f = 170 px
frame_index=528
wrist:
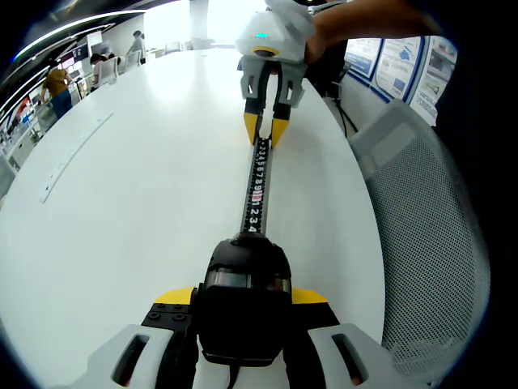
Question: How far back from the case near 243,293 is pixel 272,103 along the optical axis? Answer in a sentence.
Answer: Pixel 272,103 sits 0.278 metres further back.

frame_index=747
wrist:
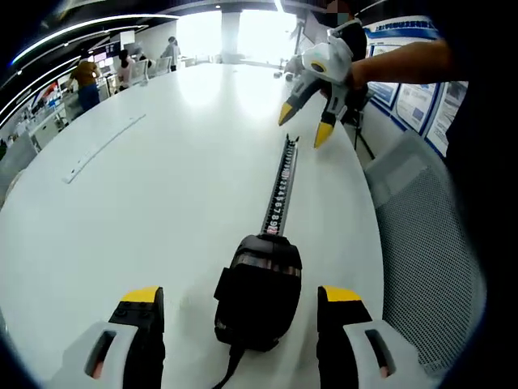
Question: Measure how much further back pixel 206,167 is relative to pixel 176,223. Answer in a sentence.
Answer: I'd say 0.066 metres.

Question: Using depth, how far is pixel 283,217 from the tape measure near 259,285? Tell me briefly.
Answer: Around 0.141 metres.

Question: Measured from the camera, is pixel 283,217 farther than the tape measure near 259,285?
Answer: yep

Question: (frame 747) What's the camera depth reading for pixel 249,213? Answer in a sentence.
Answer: Its depth is about 0.213 metres.

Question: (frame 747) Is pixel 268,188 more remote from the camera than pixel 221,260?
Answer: yep

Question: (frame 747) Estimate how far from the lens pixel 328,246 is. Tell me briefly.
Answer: 0.194 metres.

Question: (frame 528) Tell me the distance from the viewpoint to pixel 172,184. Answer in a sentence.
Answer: The camera is 0.198 metres from pixel 172,184.

